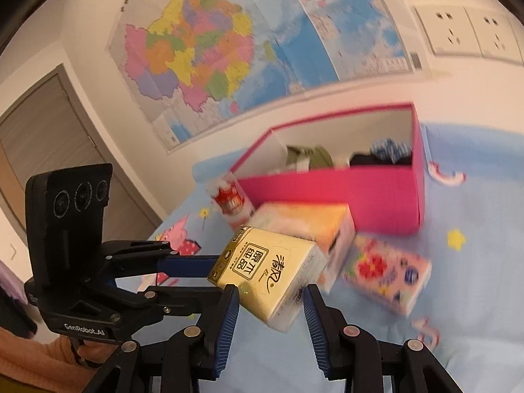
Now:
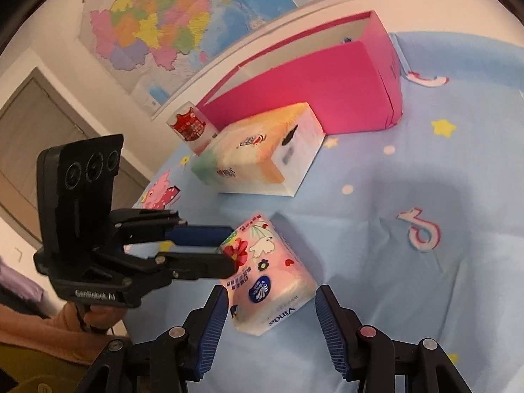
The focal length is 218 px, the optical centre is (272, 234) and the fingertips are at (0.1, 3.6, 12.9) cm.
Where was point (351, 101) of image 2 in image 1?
[386, 211]
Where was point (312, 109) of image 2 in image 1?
[350, 210]
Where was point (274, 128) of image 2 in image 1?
[322, 233]
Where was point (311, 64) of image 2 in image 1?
[363, 177]
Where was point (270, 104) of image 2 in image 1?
[311, 197]
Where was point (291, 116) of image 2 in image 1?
[335, 221]
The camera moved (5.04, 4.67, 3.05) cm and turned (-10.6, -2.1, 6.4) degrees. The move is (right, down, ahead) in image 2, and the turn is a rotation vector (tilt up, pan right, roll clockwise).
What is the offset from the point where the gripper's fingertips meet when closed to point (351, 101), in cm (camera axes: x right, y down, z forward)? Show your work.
In image 1: (386, 211)
Lens distortion: too large to triangulate
Depth by eye ~ 16.2 cm
Right of the camera ~ 7.2 cm
Down from the camera ~ -12.1 cm
Offset = (right, down, depth) - fingertips = (7.2, -12.1, 16.2) - (0.1, 3.6, 12.9) = (7.1, -15.7, 3.3) cm
Would closing now pinch that exact spot? no
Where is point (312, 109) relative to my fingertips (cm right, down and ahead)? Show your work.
In image 1: (350, 210)
Lens distortion: too large to triangulate
Depth by eye ~ 19.2 cm
Right of the camera ~ 4.1 cm
Down from the camera ~ -12.6 cm
Offset = (right, down, depth) - fingertips = (4.1, -12.6, 19.2) - (0.1, 3.6, 12.9) = (4.0, -16.2, 6.3) cm
Would closing now pinch that exact spot? no
